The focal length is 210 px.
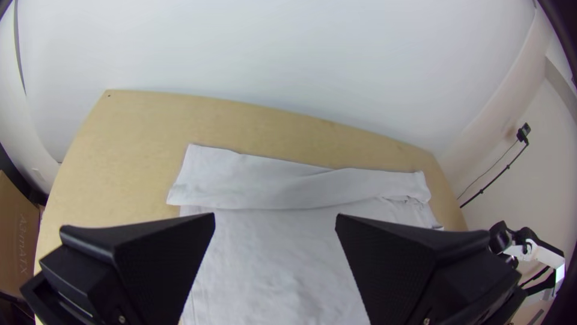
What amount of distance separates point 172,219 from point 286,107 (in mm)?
504

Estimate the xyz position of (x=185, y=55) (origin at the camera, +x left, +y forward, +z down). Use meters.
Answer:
(0.192, 0.369, -0.234)

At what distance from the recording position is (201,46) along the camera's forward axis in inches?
14.29

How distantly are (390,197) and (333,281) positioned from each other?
27.9cm

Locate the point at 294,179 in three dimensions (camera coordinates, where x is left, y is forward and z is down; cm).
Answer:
(-3.6, 39.0, 2.8)

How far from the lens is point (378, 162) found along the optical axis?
52.8 cm

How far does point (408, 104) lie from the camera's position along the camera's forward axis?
0.576 m

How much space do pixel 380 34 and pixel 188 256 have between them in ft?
1.786

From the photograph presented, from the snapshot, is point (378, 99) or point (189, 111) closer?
point (189, 111)

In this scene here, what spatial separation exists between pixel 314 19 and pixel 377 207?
1.415 feet

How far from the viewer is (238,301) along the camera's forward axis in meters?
0.229

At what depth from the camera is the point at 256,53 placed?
0.404 metres

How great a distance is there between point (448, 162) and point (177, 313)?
1.504m

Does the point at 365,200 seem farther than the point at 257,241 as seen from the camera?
Yes

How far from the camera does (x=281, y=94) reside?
505mm

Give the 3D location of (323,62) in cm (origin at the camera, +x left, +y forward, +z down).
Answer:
(-11.3, 44.2, -24.1)

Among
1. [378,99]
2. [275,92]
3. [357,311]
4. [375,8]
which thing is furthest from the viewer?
[378,99]

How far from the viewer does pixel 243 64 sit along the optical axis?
420mm

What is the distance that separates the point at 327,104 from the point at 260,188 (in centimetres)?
33.5

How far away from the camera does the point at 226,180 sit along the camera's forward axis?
0.339 m

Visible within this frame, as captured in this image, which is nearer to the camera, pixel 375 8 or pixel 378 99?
pixel 375 8

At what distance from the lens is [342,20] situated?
352 mm

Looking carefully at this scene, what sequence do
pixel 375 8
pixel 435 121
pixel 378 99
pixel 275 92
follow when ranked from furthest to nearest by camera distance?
pixel 435 121, pixel 378 99, pixel 275 92, pixel 375 8
